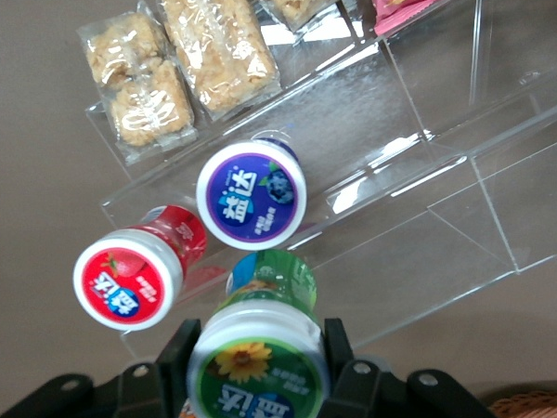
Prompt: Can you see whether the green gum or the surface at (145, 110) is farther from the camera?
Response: the surface at (145, 110)

